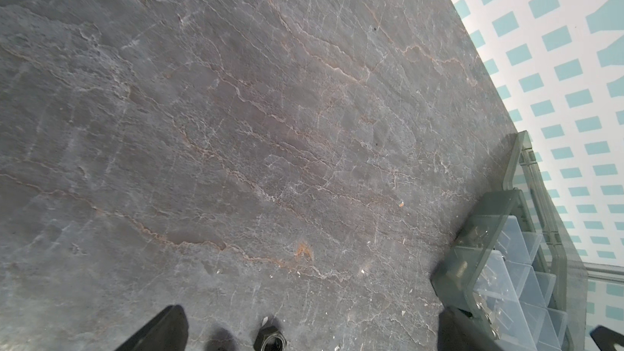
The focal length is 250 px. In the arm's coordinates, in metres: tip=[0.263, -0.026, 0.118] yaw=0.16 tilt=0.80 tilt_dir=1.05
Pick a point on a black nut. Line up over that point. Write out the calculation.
Black nut: pixel (270, 344)
Where the gripper would land: (223, 269)
Gap right in the picture ≈ 0.036 m
Gap up in the picture ≈ -0.055 m
Picture right, in the arm's axes = (cos(yaw), sin(yaw)) = (cos(0.16), sin(0.16)) = (0.987, 0.159)
Picture up, in the arm's axes = (-sin(yaw), cos(yaw)) = (-0.159, 0.987)
Move = gap right × picture right + gap up × picture up = 0.036 × (0.987, 0.159) + (-0.055) × (-0.159, 0.987) = (0.044, -0.049) m
Goal = tip + move = (0.263, -0.026) + (0.044, -0.049) = (0.307, -0.075) m
Distance to move = √(0.044² + (-0.049)²) = 0.066 m
Lined up before moving (within 0.02 m)? 0.066 ≥ 0.02, so no
